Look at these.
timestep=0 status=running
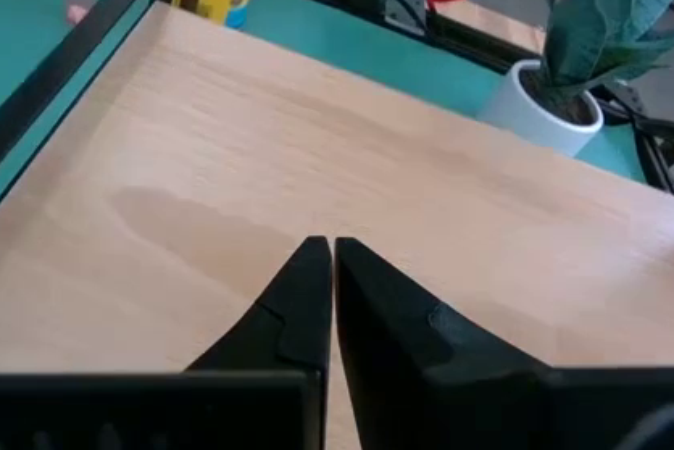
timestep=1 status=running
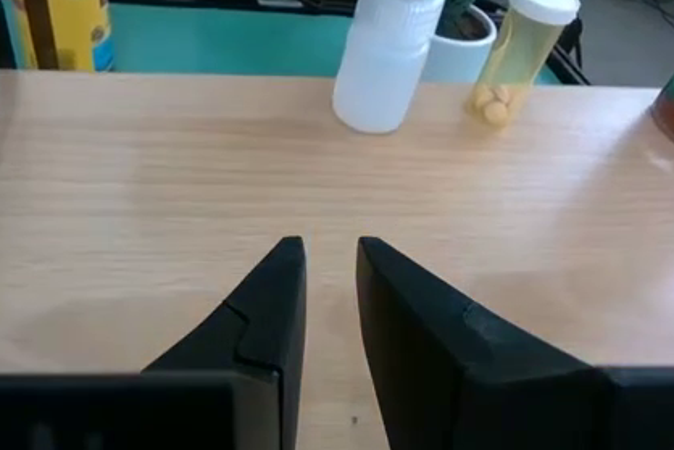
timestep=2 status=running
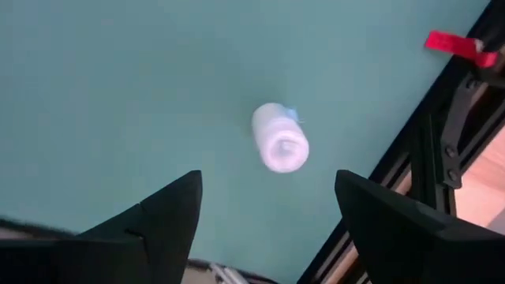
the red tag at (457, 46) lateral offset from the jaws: right: 14.2 centimetres
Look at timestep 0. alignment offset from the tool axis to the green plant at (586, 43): right: 22.9 centimetres / up: 0.7 centimetres
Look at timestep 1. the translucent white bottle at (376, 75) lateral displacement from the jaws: right: 2.2 centimetres
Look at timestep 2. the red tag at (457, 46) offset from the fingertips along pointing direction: 10.6 centimetres
